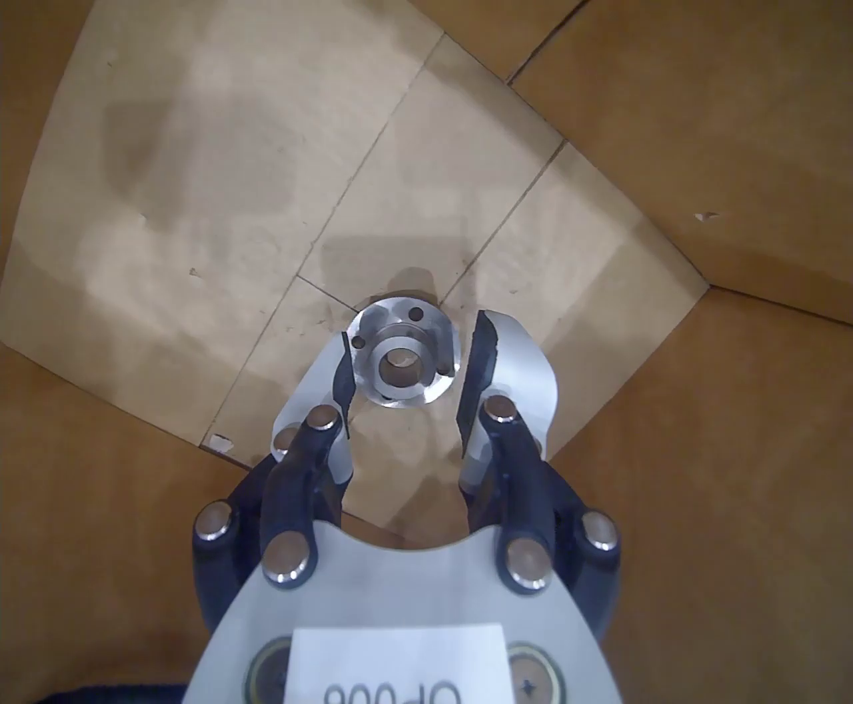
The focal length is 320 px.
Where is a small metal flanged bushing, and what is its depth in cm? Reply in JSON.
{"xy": [404, 345], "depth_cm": 14.8}
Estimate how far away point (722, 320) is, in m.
0.14
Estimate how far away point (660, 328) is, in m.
0.16
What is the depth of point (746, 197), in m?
0.09
